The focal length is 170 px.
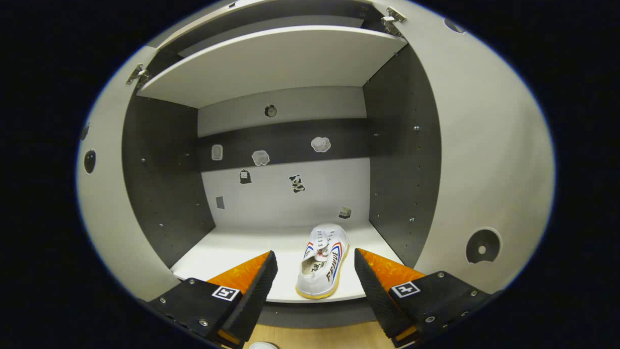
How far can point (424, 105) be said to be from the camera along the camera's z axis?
0.156 meters

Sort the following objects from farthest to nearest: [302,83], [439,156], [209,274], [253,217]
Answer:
1. [253,217]
2. [302,83]
3. [209,274]
4. [439,156]

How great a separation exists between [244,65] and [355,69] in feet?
0.769

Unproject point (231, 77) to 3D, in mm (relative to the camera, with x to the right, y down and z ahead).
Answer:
(-171, -241, 255)

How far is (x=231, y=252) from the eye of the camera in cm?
31.9

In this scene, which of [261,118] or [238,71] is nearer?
[238,71]

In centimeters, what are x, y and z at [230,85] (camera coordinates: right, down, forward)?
(-19.1, -24.5, 29.5)

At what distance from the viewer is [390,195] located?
12.26 inches

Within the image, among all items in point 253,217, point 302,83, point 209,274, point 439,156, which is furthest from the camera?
point 253,217

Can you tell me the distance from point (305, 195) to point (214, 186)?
279 millimetres

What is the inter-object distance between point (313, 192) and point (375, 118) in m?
0.273

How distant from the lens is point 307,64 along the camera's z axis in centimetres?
25.1

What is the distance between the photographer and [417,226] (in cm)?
20.3

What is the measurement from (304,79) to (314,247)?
430 mm

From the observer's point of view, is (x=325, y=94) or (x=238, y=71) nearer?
(x=238, y=71)

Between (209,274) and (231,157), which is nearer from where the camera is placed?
(209,274)

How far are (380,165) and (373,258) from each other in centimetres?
28.9

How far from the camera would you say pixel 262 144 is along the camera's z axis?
15.95 inches

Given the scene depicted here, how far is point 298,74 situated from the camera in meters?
0.300

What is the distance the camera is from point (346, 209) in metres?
0.449

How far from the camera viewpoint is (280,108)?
0.387 m

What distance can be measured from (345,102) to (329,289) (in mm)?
470

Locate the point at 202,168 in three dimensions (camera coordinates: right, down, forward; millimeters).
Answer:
(-329, -24, 410)
